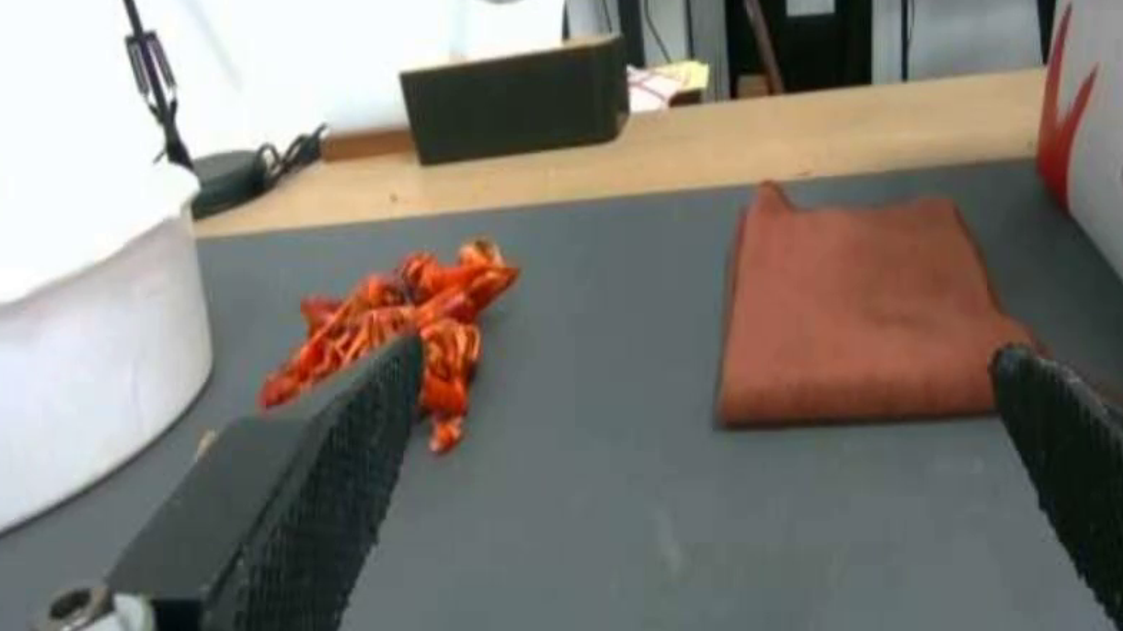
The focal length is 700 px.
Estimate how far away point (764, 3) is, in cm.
268.5
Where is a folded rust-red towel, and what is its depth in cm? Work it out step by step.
Pixel: (854, 306)
Edge pixels: (725, 302), (1029, 329)
Size in the image = sqrt((1029 - 725)**2 + (329 - 302)**2) = 305 px
Real size ~ 14.8 cm
Depth = focal length * real size / size in the image = 700 * 14.8 / 305 = 34.0 cm
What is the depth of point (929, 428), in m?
0.310
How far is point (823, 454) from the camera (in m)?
0.308
